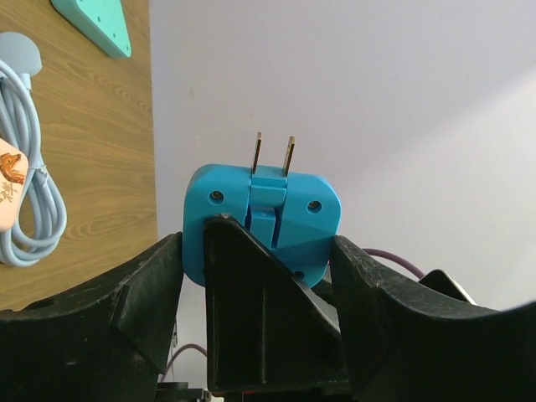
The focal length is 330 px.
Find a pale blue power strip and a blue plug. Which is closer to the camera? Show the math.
Pale blue power strip: pixel (99, 18), depth ≈ 42.6 cm
Blue plug: pixel (287, 208), depth ≈ 13.3 cm
Depths: 13.3 < 42.6
Closer to the camera: blue plug
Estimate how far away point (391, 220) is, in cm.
71.5
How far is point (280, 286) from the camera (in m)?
0.137
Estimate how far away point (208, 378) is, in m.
0.147
